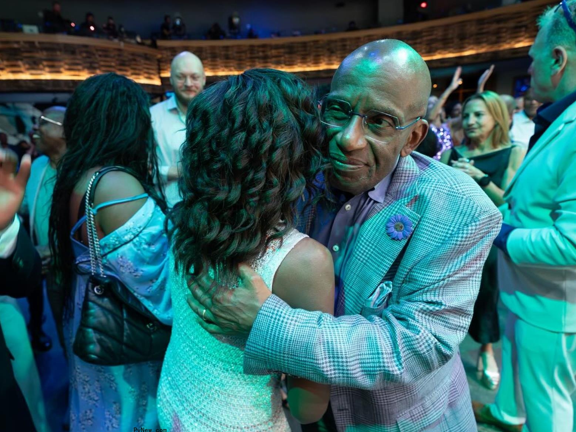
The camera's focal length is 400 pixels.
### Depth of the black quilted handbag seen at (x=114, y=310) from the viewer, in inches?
About 31.1 inches

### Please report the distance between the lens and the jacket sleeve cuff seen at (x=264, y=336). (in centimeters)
About 52.7 centimeters

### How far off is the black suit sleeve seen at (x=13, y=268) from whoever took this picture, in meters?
About 0.688 meters

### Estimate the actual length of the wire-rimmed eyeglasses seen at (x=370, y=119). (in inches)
About 5.3 inches

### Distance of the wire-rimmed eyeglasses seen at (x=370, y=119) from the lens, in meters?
About 0.601 meters

